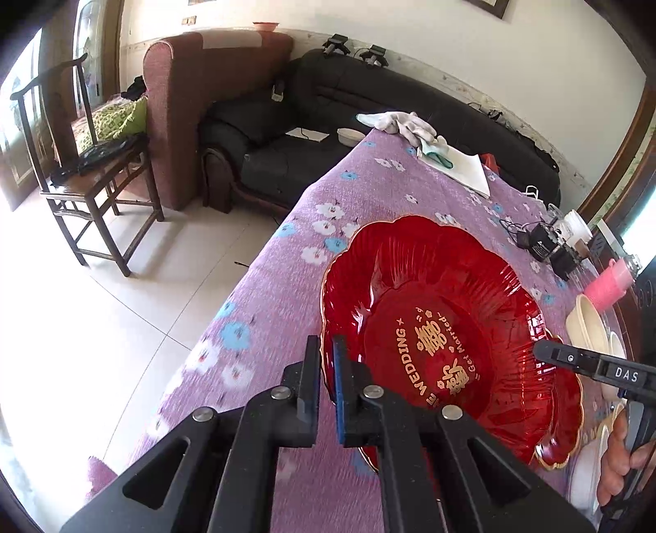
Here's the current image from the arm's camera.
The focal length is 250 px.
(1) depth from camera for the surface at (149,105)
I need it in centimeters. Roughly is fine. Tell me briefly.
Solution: It's 67cm away.
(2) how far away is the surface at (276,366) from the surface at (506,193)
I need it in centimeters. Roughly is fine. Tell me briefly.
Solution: I'd say 62cm.
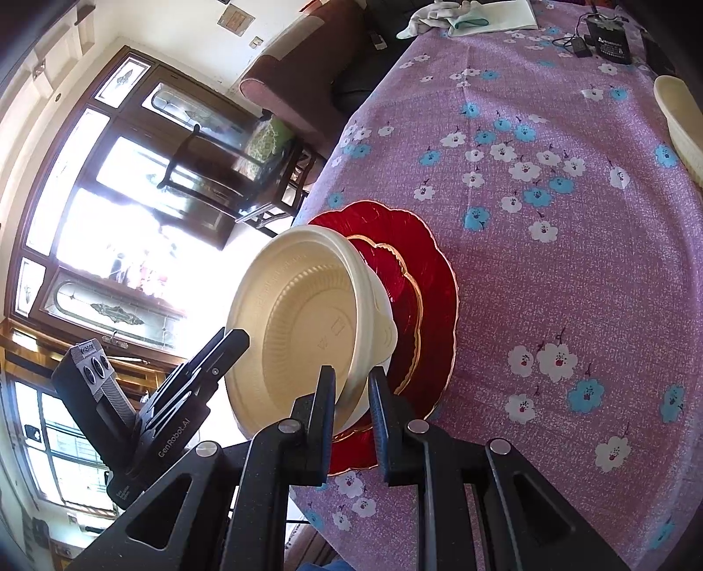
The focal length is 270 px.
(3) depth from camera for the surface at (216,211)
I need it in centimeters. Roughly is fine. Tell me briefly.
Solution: It's 266cm away.
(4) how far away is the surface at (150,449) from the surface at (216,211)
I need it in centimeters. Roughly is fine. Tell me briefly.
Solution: I'd say 310cm.
